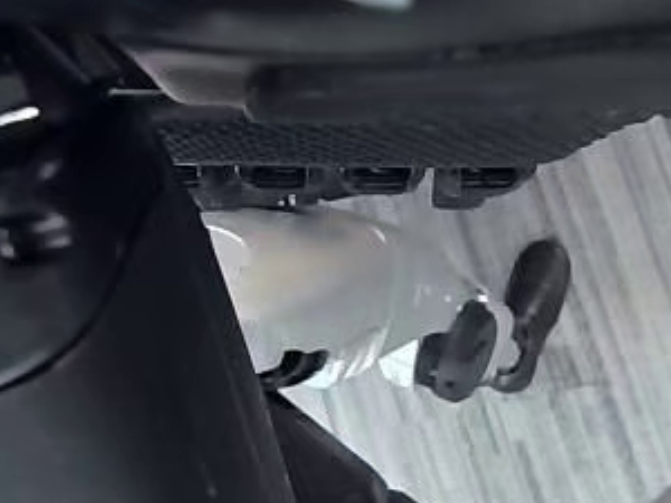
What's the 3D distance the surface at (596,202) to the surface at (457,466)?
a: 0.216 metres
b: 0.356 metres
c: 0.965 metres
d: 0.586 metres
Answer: b
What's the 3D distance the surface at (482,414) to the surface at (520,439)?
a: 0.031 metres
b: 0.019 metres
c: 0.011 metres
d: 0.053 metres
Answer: d
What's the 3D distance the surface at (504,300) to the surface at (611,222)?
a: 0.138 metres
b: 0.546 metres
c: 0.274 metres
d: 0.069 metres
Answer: a
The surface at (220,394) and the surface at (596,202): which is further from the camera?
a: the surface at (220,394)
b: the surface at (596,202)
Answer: b
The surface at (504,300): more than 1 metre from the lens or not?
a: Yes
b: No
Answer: b
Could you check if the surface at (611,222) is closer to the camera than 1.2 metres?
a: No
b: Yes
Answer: b
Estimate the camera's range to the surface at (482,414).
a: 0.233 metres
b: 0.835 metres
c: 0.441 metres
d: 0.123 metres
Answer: b
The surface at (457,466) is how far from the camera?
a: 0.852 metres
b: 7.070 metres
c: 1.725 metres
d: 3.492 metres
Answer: a
